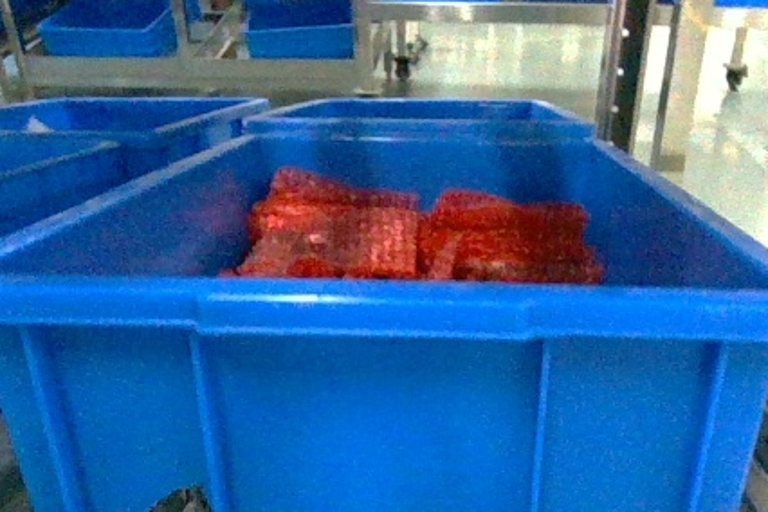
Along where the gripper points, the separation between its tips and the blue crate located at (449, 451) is 0.153 m.
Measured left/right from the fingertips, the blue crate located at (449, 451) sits 0.003 m to the left.
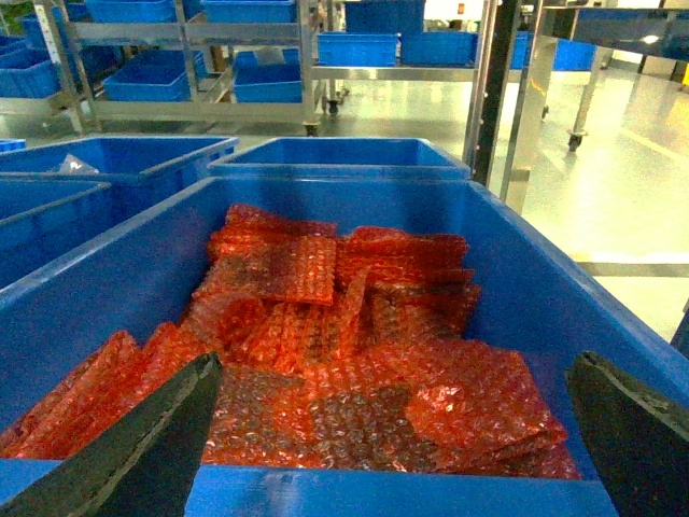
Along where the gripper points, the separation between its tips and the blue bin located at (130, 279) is 0.216 m.
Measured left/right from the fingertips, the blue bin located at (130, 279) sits 0.191 m to the left.
